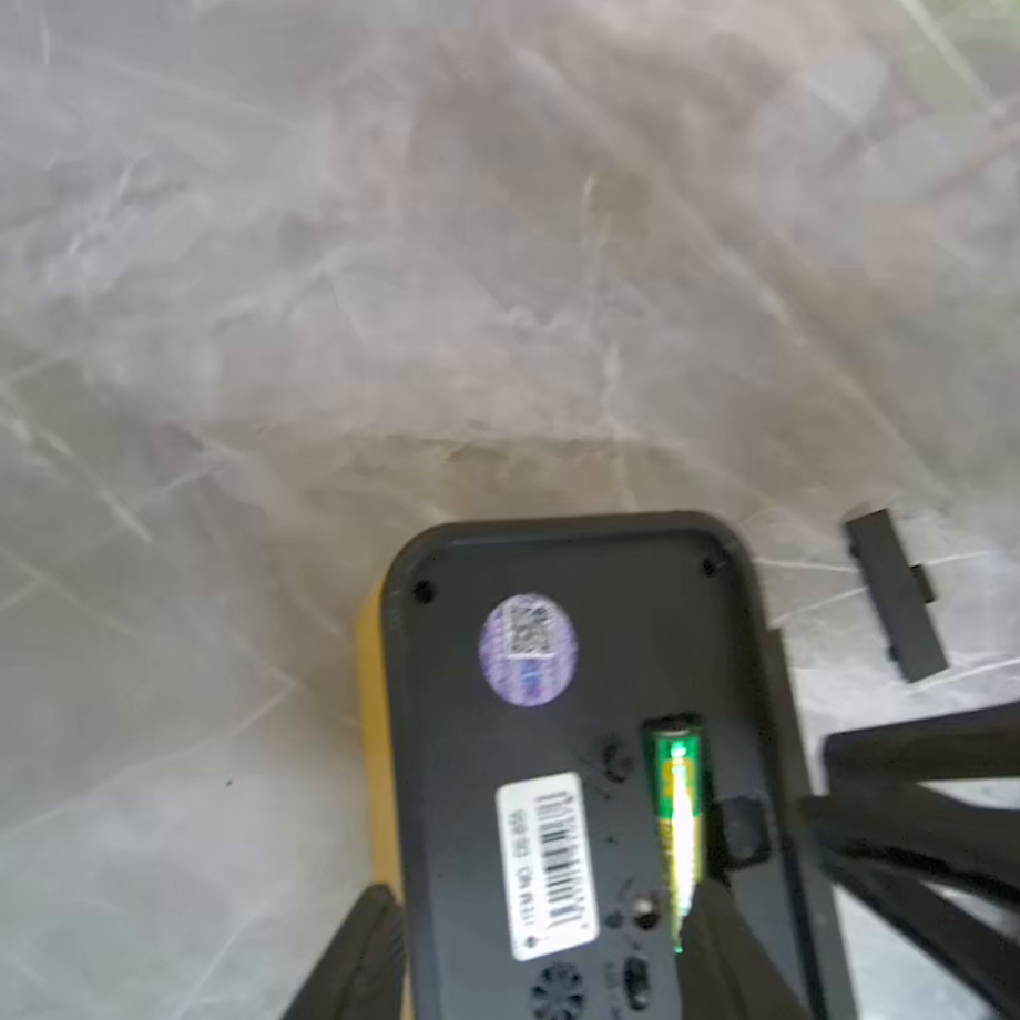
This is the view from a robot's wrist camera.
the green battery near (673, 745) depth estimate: 174 mm
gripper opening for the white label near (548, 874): 19 mm
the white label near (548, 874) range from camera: 158 mm
